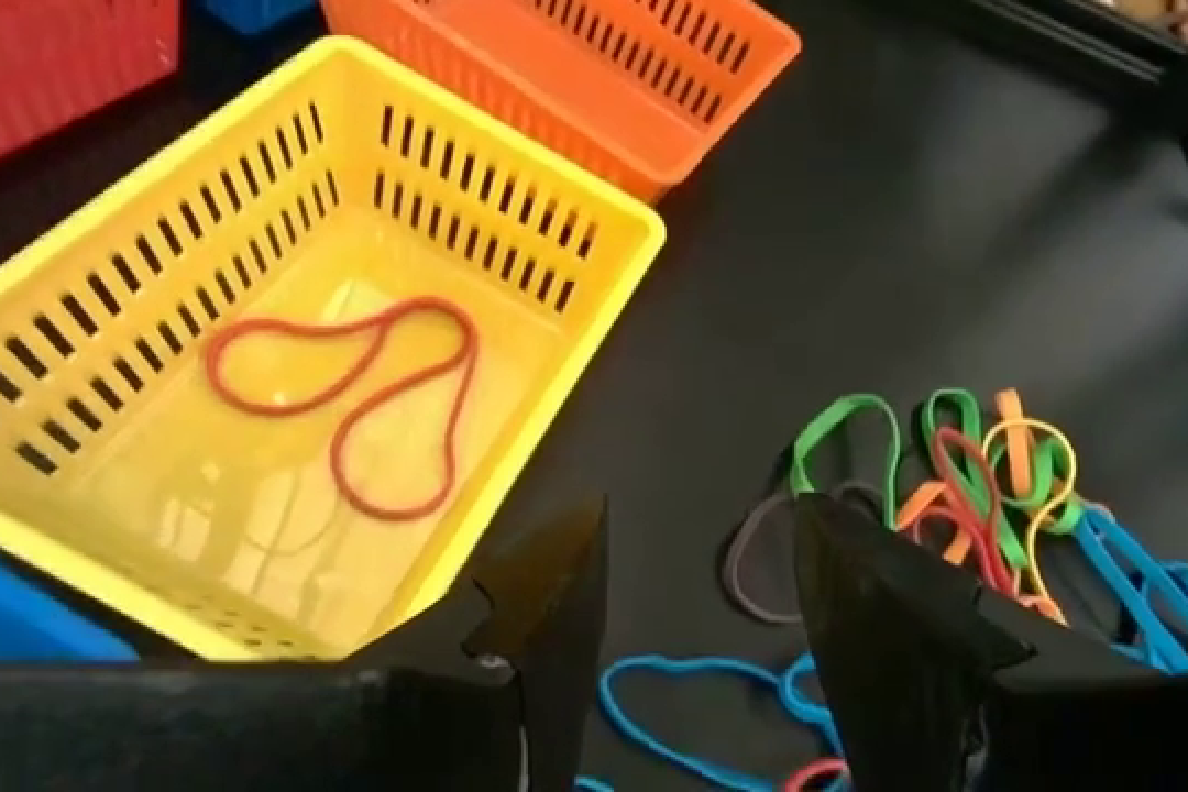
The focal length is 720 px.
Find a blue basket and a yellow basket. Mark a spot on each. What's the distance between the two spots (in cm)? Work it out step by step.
Blue basket: pixel (27, 625), depth ≈ 12.2 cm
Yellow basket: pixel (350, 196), depth ≈ 23.4 cm
Offset across the image ≈ 10.7 cm
Depth offset = 23.4 - 12.2 = 11.2 cm
Straight-line distance = sqrt(offset across the image^2 + depth offset^2) = sqrt(10.7^2 + 11.2^2) = 15.5 cm
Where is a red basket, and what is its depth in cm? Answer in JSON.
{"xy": [31, 58], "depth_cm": 19.6}
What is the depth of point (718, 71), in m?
0.293
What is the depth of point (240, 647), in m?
0.127
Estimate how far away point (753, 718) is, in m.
0.208
